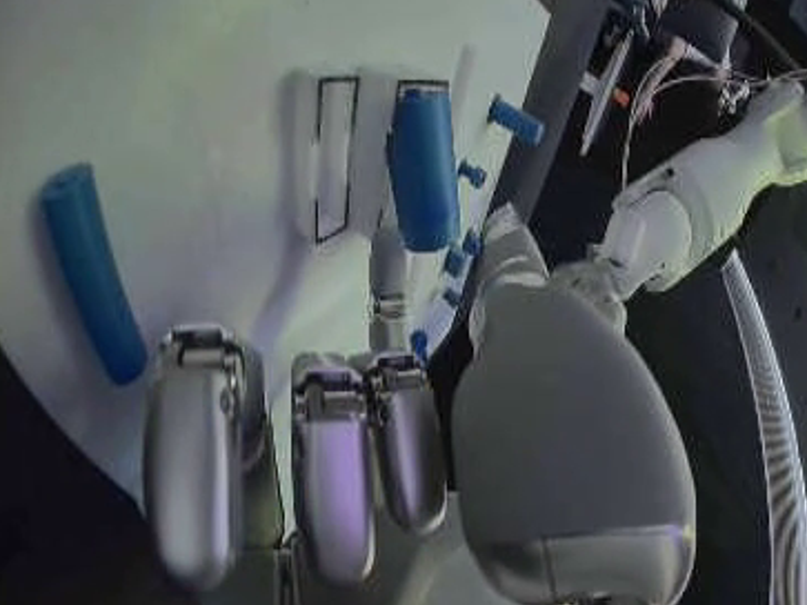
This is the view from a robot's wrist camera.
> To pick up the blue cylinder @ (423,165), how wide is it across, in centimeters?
Edge to edge, the blue cylinder @ (423,165) spans 3.1 cm.
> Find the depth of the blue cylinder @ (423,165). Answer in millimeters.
Measured from the camera, the blue cylinder @ (423,165) is 125 mm away.
